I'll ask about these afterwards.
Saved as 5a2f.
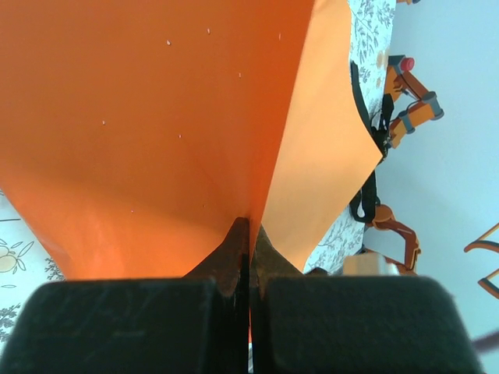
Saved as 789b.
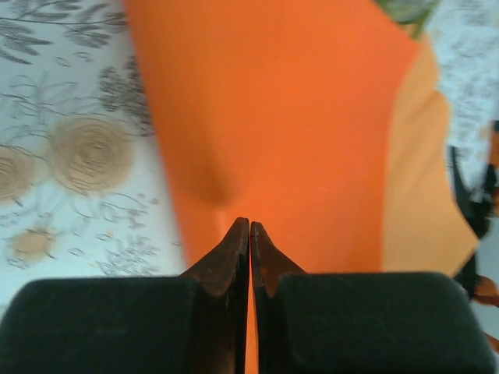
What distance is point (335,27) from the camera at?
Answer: 22.6 cm.
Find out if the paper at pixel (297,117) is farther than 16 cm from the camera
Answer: Yes.
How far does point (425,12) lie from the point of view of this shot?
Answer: 27.6 cm.
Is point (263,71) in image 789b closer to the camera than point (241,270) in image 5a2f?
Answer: No.
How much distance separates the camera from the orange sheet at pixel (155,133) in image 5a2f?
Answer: 19.9 cm.
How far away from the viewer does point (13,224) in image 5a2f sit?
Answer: 16.5 cm.
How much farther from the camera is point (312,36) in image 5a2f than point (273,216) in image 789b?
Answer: 9.5 cm.
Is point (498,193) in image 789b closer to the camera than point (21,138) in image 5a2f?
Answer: No.
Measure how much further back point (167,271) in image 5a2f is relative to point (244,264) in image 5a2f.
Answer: 11.1 cm.
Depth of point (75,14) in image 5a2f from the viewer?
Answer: 16.4 cm.
